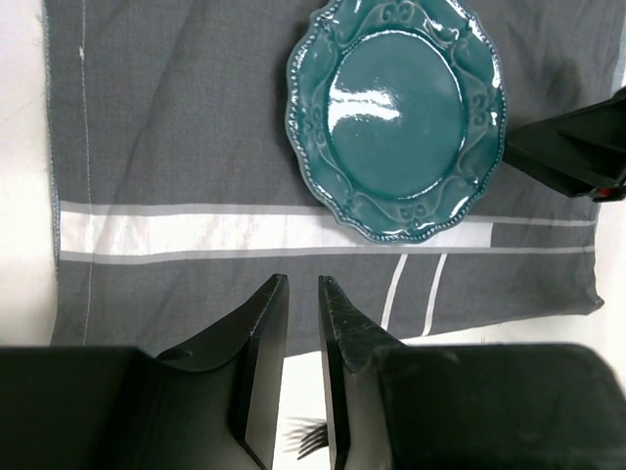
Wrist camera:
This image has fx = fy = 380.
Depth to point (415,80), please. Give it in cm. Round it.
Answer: Roughly 31 centimeters
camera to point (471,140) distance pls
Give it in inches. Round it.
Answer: Roughly 13 inches
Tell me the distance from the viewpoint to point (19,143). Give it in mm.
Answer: Roughly 223 millimeters
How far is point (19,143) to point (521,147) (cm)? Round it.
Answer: Roughly 35 centimeters
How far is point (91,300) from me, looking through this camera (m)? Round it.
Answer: Roughly 0.25 meters
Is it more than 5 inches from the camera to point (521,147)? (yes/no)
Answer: Yes
